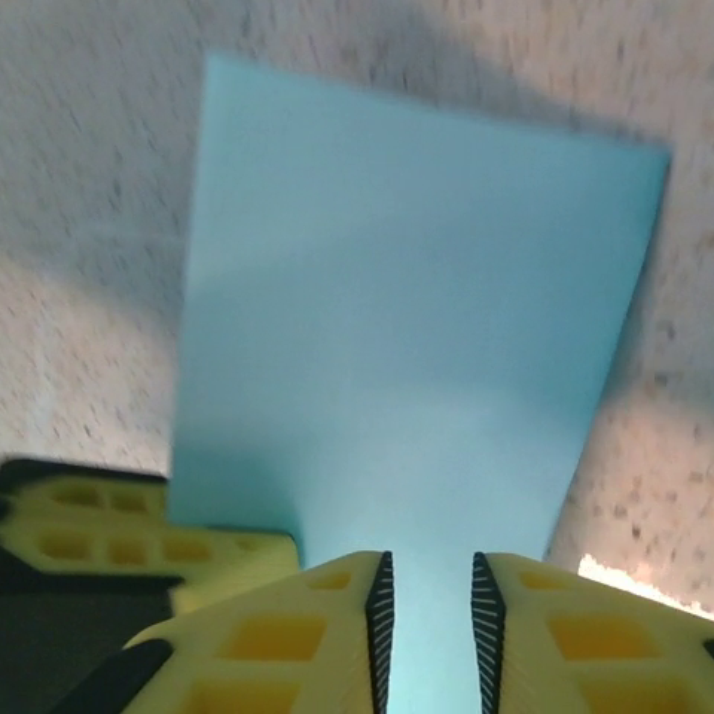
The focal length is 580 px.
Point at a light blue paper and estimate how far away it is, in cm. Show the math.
Location: (414, 274)
Endpoints: (181, 359), (581, 442)
Size in the image = √((581 - 181)² + (442 - 359)²) = 409 px
Real size ≈ 9.3 cm
Distance = focal length × real size / size in the image = 580 × 9.3 / 409 = 13.2 cm
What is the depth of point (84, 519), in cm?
12.7
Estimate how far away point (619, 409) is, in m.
0.130
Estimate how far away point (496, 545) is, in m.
0.149
